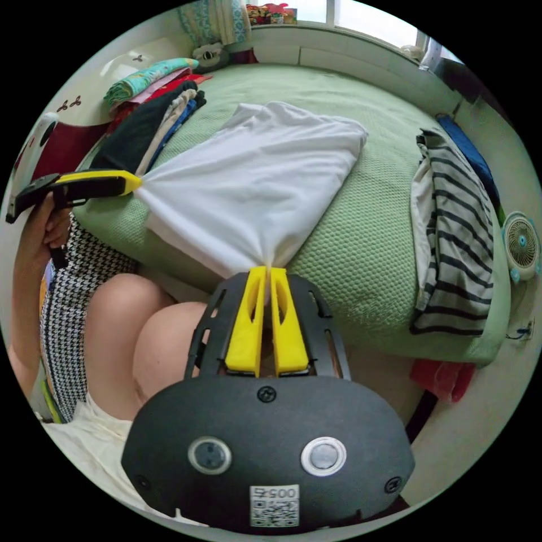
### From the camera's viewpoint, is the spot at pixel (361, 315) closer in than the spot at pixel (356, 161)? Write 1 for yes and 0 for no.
1

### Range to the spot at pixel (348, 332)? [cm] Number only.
20.5

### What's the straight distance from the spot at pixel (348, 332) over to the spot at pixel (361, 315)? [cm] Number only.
3.7

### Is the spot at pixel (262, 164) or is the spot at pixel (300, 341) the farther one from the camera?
spot at pixel (262, 164)

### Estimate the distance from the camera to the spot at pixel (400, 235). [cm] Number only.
18.3

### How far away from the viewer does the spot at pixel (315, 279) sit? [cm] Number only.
18.8

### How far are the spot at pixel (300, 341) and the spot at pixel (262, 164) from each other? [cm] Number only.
24.5

